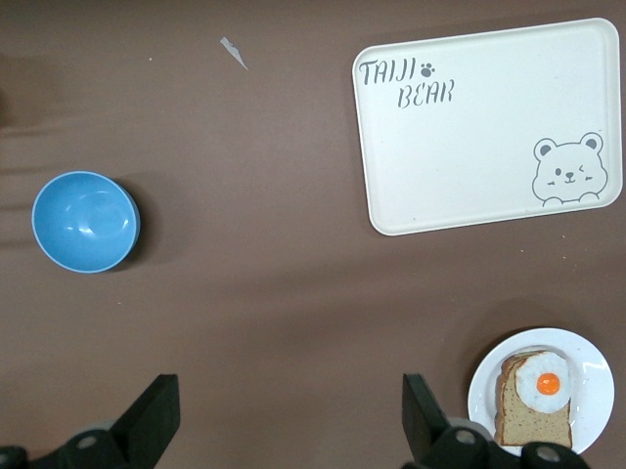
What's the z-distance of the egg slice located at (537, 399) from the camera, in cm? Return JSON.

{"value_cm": 56}

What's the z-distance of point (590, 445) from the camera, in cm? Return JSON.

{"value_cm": 58}

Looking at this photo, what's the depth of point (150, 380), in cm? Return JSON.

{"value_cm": 58}

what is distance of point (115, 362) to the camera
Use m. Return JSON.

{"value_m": 0.58}

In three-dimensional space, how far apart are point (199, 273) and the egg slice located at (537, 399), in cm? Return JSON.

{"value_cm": 54}

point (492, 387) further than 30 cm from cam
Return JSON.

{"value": true}

